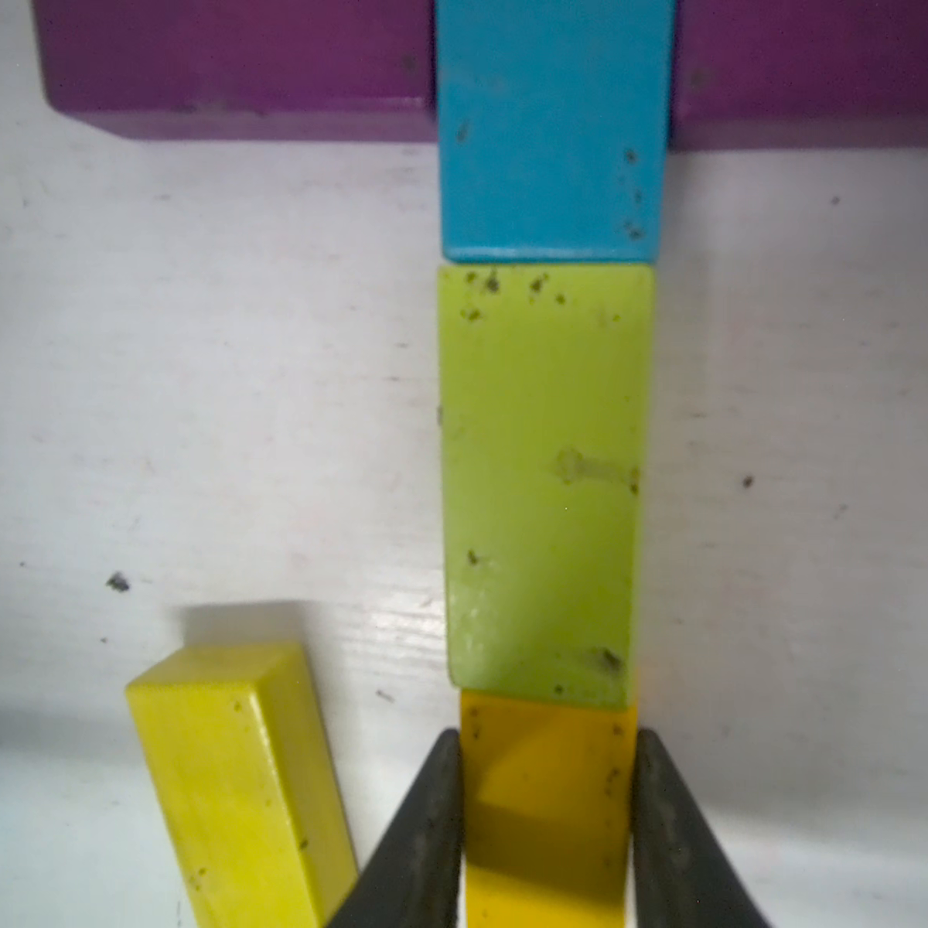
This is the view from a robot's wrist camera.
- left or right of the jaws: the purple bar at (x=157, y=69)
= left
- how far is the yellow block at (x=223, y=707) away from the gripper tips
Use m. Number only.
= 0.059
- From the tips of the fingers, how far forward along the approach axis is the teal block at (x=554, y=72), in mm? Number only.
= 14
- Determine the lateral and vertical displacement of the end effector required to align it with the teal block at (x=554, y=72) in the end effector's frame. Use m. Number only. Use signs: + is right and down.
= [0.001, -0.099]
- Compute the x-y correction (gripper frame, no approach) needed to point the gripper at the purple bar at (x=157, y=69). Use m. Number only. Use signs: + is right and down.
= [-0.054, -0.101]
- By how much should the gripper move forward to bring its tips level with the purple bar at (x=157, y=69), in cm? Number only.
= 2.5
